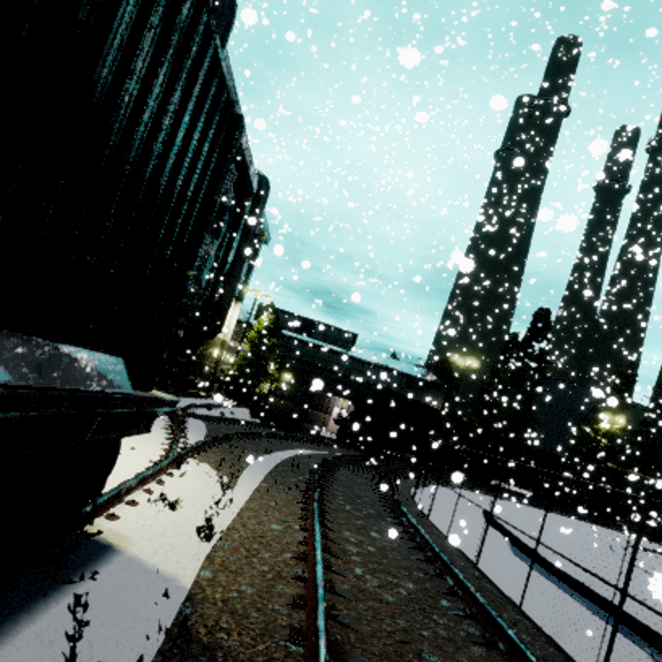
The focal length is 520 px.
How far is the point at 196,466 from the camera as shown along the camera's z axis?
31.2 feet

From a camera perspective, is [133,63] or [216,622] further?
[216,622]

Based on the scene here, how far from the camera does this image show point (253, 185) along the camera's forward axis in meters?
36.1

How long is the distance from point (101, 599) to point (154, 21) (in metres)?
3.75

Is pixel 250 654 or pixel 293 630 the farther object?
pixel 293 630

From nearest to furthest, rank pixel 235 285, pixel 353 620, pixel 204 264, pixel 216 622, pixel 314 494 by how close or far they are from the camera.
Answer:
pixel 216 622, pixel 353 620, pixel 314 494, pixel 204 264, pixel 235 285

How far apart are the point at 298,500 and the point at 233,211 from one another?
30246 mm

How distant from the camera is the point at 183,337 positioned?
34229mm

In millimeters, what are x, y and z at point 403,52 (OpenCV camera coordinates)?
(368, -1440, 2791)

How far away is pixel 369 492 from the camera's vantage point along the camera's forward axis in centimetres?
1433

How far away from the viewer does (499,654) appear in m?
5.16

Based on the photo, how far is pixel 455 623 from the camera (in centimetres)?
567

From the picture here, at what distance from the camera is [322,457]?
66.7 ft

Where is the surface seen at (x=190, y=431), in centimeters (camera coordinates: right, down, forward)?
(-393, 281, 1402)

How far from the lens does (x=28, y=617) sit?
9.70 ft

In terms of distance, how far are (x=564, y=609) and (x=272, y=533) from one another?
5.52 m

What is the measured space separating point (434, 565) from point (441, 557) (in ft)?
0.58

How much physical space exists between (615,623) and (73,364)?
6002 mm

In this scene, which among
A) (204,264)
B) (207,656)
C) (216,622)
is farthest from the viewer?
(204,264)

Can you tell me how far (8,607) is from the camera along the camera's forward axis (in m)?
2.95

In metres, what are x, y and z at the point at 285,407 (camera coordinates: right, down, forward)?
(-4.53, 7.48, 49.57)

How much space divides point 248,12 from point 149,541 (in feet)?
15.0
